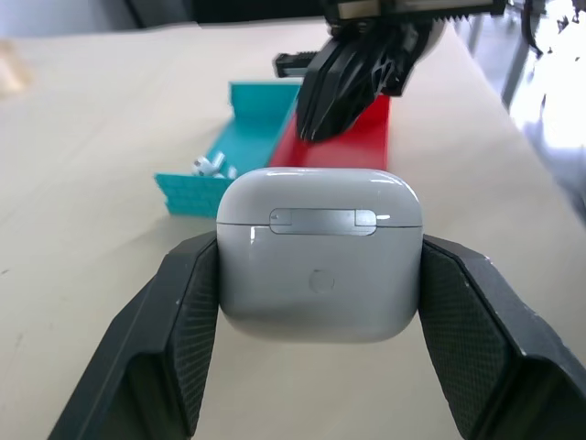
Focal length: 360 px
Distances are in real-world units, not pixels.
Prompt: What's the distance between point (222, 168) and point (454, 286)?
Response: 317 mm

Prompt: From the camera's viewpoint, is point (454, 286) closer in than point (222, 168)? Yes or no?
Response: Yes

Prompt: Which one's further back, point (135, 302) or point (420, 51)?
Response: Point (420, 51)

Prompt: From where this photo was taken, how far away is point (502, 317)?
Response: 61 mm

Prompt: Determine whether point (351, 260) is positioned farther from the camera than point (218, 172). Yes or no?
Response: No

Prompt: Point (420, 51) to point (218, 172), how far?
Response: 214 mm

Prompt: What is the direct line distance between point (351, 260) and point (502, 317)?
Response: 35 mm

